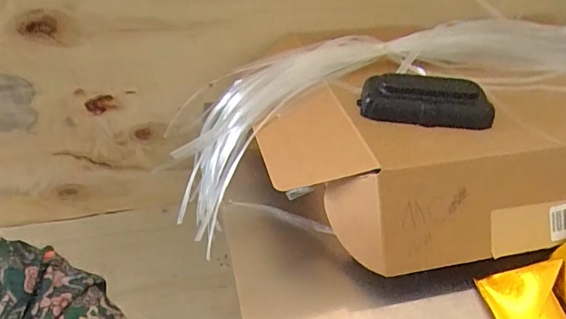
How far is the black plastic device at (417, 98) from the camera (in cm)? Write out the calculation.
Edges: (359, 96), (495, 109)
Real size ≈ 11.5 cm
Size in pixels = √((495 − 359)² + (109 − 96)²) = 137 px
Focal length ≈ 470 px
Distance from the camera = focal length × real size ÷ size in pixels = 470 × 11.5 ÷ 137 = 39.5 cm
